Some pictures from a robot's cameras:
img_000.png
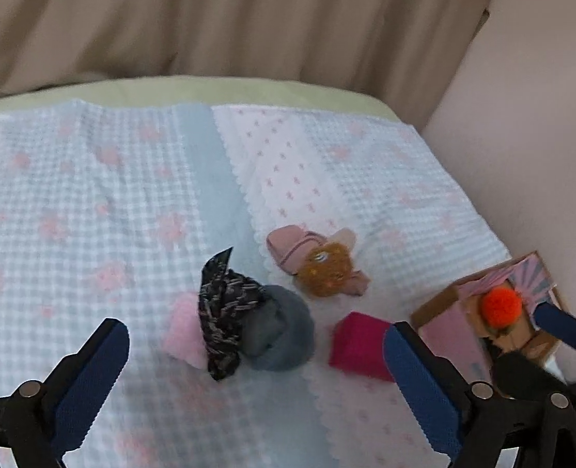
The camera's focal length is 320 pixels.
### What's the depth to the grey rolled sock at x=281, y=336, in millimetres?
334

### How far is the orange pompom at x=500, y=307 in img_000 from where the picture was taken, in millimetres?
460

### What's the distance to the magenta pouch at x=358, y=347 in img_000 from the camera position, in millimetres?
370

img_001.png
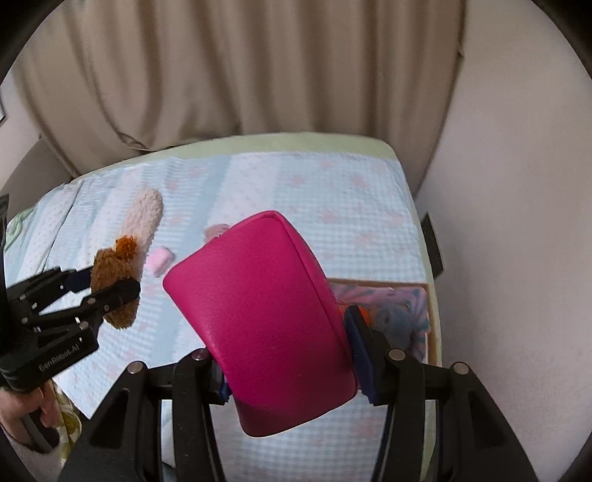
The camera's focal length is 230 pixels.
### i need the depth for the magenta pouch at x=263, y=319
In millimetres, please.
82

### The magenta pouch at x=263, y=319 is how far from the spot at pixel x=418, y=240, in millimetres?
492

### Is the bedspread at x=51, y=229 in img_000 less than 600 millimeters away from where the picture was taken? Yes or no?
Yes.

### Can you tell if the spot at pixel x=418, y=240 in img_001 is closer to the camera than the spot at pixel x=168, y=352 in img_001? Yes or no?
No.

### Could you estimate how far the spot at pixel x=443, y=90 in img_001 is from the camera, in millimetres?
451

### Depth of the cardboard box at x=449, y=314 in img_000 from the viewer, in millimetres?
377

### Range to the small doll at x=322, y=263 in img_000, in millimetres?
426

